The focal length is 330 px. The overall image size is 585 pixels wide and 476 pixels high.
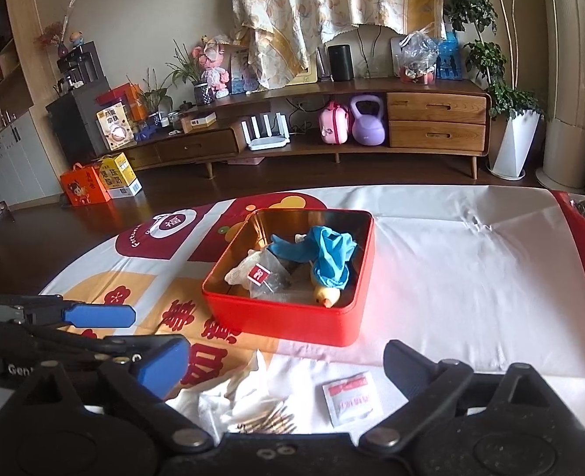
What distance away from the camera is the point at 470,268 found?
0.398 metres

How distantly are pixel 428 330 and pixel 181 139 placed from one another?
1868mm

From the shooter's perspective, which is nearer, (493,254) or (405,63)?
(493,254)

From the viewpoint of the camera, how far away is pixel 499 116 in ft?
4.180

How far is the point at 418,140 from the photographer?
4.901 ft

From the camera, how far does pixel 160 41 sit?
178.4 centimetres

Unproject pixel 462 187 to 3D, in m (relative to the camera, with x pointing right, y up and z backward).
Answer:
(0.321, 0.101, -0.556)

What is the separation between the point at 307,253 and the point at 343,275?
7.9cm

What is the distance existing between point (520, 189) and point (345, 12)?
1.413 m

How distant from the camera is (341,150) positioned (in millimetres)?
1652

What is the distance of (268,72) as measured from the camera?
1.699 meters

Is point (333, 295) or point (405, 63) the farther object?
point (405, 63)

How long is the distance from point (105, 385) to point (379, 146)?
1.678 meters

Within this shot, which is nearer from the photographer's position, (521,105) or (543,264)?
(543,264)

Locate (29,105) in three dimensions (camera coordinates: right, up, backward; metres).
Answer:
(-2.291, 1.239, -1.990)

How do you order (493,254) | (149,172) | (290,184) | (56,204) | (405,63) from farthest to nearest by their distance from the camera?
(56,204)
(149,172)
(290,184)
(405,63)
(493,254)

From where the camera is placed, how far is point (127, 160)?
2058mm

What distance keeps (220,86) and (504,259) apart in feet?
6.231

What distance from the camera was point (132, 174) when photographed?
6.762ft

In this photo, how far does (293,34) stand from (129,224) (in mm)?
1419

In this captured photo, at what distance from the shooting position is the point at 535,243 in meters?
0.376

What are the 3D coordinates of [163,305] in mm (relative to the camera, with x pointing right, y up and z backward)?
(-189, -96, -445)

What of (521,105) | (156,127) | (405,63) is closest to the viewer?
(521,105)
